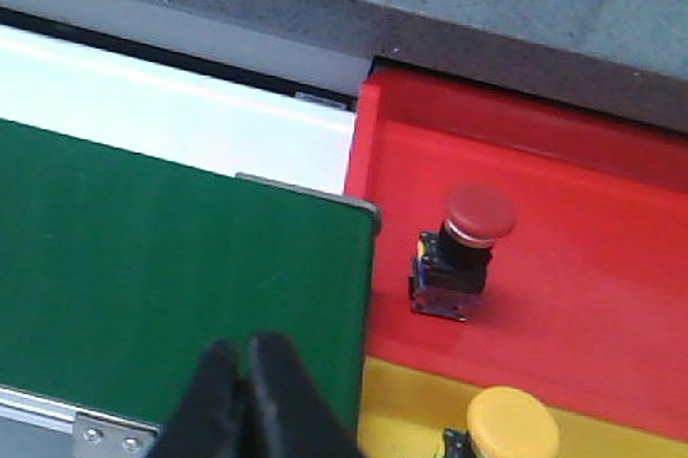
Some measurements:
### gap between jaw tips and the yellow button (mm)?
255

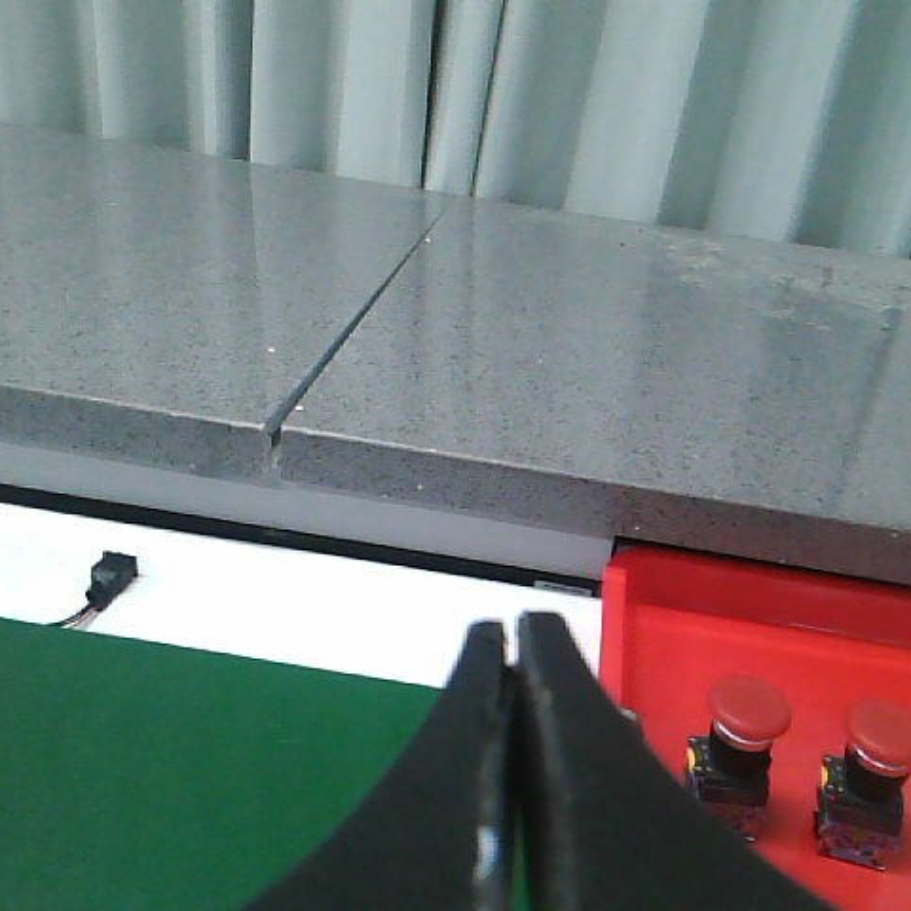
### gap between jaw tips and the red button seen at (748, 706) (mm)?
358

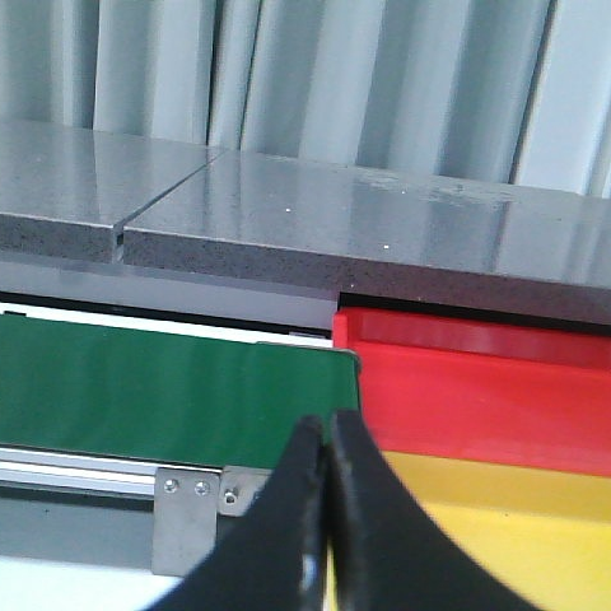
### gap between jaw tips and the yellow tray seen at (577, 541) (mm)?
352

